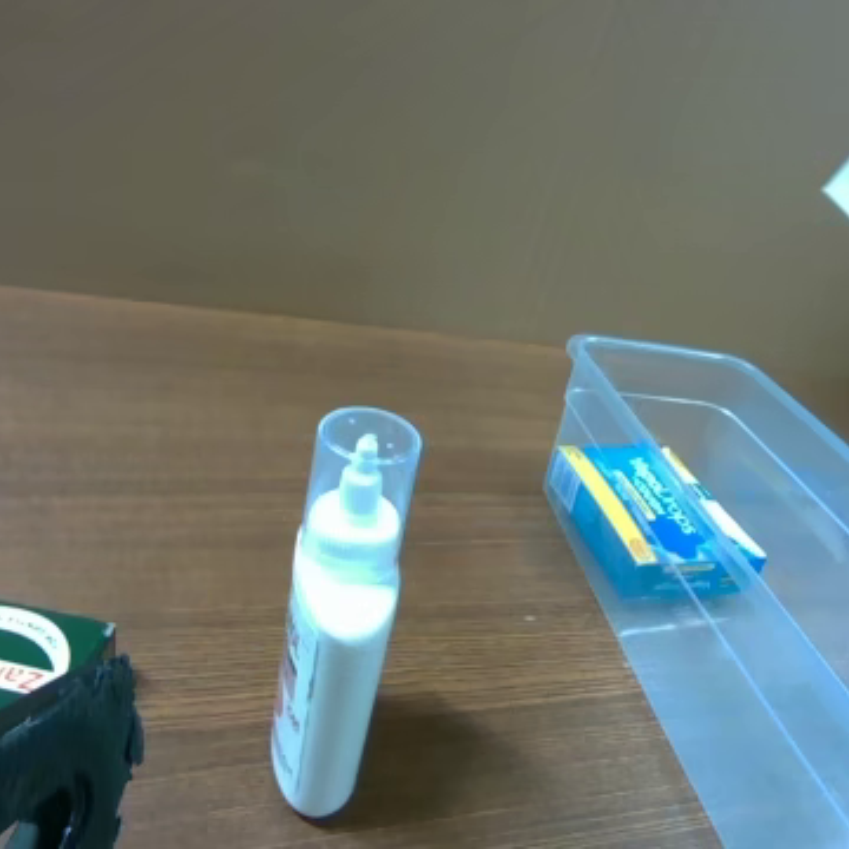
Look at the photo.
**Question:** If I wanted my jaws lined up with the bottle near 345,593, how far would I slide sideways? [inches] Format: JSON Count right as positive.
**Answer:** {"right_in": -1.8}

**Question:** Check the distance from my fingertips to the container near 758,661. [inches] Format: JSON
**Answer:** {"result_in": 8.0}

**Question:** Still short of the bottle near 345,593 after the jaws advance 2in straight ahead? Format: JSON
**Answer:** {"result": true}

